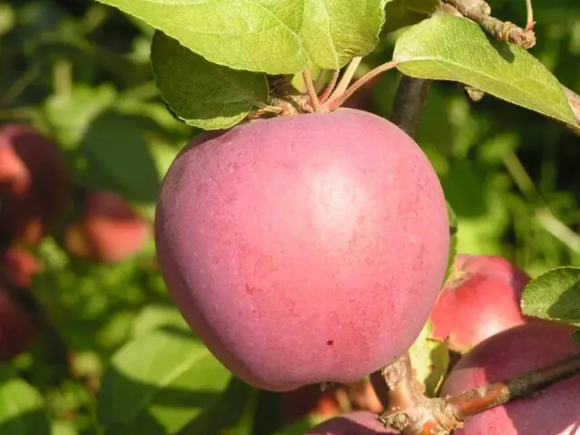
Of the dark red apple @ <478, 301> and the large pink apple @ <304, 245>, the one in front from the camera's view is the large pink apple.
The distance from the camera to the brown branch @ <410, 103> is 46.9 cm.
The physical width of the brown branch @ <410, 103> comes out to 1.0 cm.
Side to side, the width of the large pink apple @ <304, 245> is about 7.7 cm.
